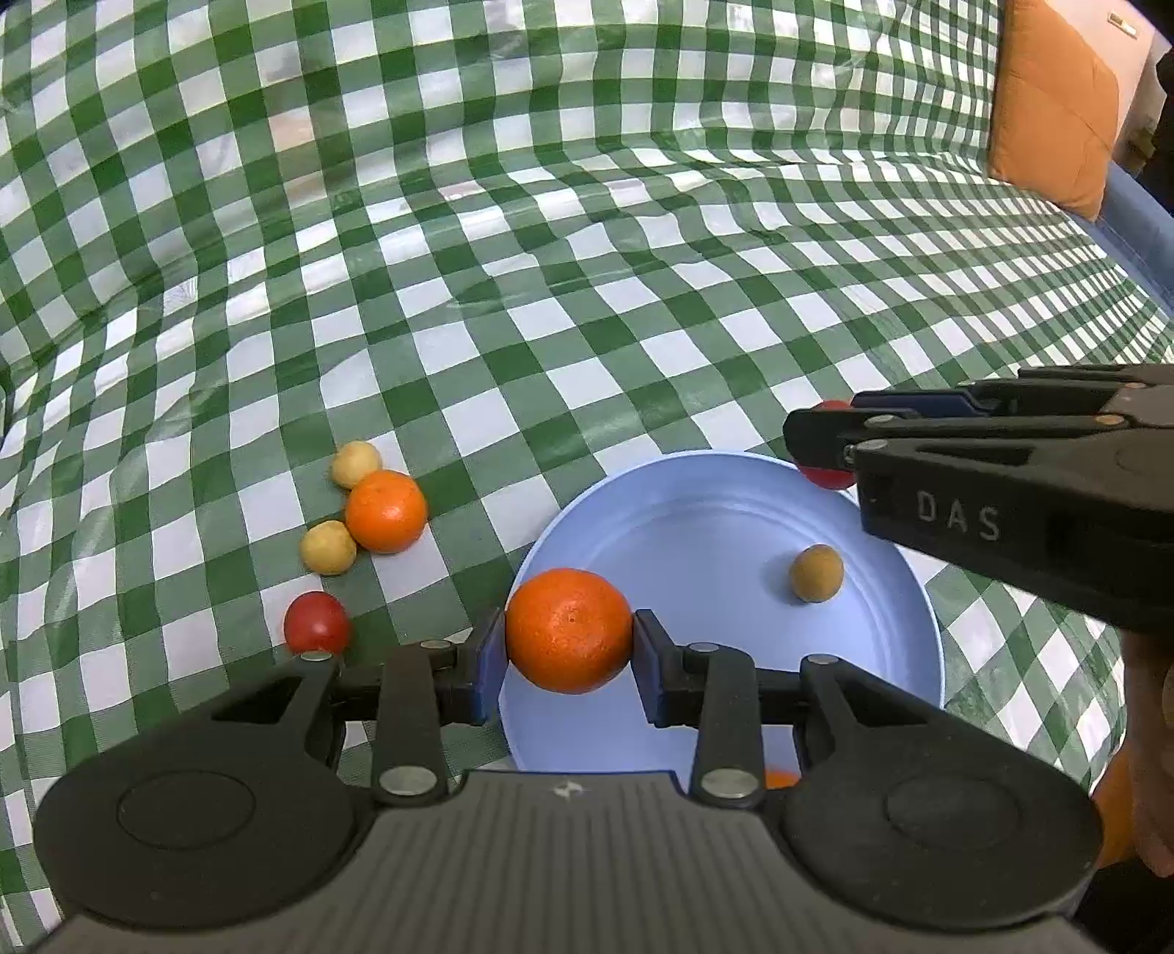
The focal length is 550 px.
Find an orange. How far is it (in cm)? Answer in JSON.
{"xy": [569, 624], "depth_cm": 13.6}
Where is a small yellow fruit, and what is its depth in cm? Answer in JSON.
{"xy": [328, 551], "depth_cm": 23.3}
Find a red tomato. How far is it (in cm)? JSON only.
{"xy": [315, 621], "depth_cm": 21.0}
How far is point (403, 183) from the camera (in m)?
0.395
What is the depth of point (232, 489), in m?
0.256
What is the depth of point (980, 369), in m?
0.338
